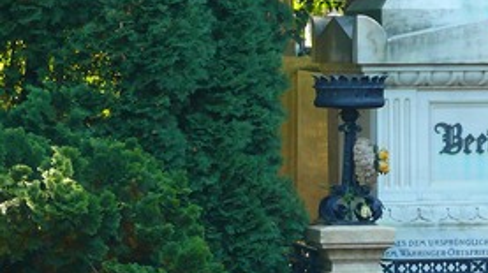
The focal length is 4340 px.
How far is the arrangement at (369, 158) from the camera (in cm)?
1826.3
